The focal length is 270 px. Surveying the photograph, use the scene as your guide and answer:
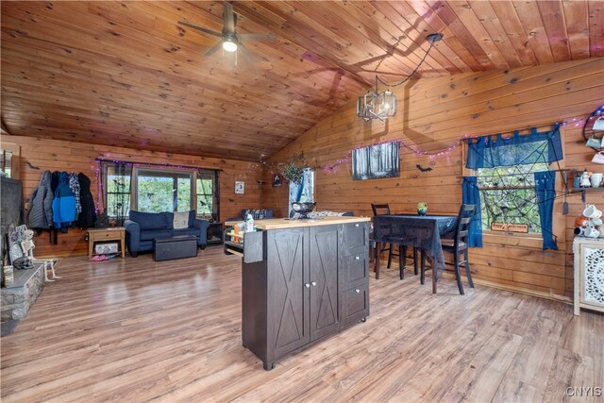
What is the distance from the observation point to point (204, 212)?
712cm

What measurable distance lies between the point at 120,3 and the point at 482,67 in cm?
439

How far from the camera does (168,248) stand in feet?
16.5

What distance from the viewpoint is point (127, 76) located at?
3877mm

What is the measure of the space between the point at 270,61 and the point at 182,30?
4.02 ft

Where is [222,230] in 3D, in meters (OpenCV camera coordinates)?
(-2.02, 0.74, 6.72)

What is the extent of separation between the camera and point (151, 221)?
5.75 meters

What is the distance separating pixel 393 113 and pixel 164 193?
5.51 meters

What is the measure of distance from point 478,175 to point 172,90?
4.81 metres

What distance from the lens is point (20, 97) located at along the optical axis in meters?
3.99

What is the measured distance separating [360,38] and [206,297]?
3588 millimetres

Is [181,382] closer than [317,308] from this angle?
Yes

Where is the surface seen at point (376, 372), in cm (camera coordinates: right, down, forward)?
(49, 113, 176)

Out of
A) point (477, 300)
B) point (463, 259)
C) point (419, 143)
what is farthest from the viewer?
point (419, 143)

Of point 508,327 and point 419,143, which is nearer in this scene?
point 508,327

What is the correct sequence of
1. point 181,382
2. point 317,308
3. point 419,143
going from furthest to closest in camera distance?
point 419,143 → point 317,308 → point 181,382

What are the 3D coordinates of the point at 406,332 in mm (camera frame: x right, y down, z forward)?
(899, 1131, 2289)

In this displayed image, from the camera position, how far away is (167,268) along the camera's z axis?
14.6 feet

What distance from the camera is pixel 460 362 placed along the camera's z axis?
186 centimetres

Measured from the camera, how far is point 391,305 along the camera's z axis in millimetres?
2881

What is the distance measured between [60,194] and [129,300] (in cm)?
353

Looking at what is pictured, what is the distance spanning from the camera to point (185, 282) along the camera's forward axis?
3.68 meters

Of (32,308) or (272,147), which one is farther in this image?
(272,147)
